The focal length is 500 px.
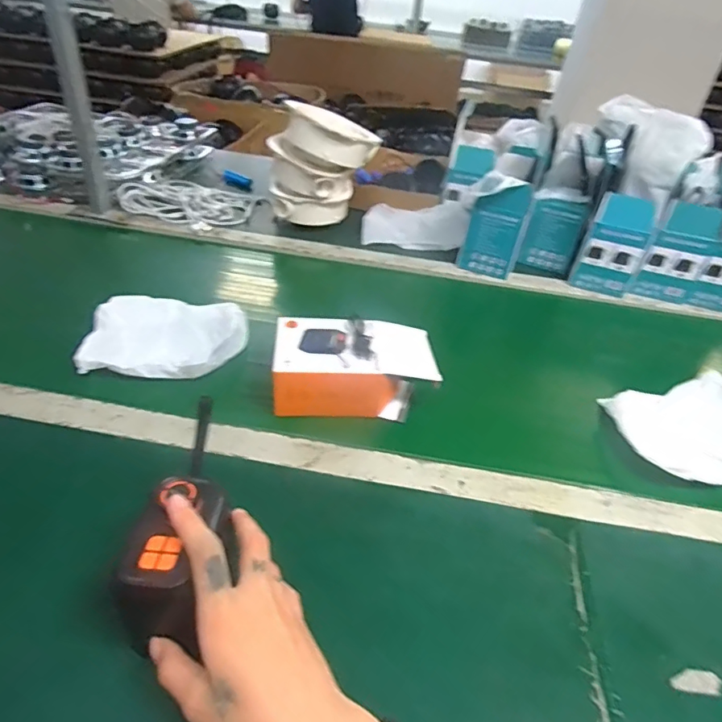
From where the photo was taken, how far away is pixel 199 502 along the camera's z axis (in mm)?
326

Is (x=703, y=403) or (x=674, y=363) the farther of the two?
(x=674, y=363)

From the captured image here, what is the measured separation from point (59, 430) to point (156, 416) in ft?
0.289

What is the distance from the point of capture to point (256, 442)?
0.502 metres

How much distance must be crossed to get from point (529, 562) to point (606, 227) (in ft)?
1.841

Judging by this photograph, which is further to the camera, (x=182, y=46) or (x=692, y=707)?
(x=182, y=46)

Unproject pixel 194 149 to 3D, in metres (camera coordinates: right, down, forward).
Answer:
(-0.374, -0.475, 1.129)

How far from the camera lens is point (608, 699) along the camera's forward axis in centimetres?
34.7

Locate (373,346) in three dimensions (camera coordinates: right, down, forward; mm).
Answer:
(13, -16, 533)

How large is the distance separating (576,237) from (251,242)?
54.5 centimetres

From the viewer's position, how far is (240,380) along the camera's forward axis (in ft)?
1.937

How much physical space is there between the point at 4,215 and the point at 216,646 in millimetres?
1041

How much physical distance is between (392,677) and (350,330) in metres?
0.333

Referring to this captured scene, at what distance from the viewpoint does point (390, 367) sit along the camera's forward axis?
51.9 centimetres

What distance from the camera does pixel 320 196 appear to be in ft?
2.782

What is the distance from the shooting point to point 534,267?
2.856ft

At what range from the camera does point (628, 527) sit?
1.505 feet

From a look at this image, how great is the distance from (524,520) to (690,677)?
0.154m

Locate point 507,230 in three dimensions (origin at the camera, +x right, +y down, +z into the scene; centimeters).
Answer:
(22.8, -20.4, 78.2)

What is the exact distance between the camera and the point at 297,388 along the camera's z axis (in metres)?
0.517

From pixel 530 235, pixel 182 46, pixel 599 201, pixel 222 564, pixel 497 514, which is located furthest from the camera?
pixel 182 46

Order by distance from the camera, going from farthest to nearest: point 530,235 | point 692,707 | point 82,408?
1. point 530,235
2. point 82,408
3. point 692,707

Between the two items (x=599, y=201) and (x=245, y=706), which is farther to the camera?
(x=599, y=201)
